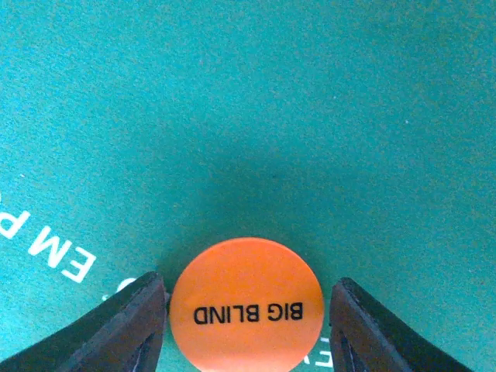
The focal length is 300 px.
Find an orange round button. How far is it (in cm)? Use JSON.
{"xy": [246, 301], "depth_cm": 9.4}
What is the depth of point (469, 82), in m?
0.10
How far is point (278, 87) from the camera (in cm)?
9.2
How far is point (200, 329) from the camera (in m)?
0.09
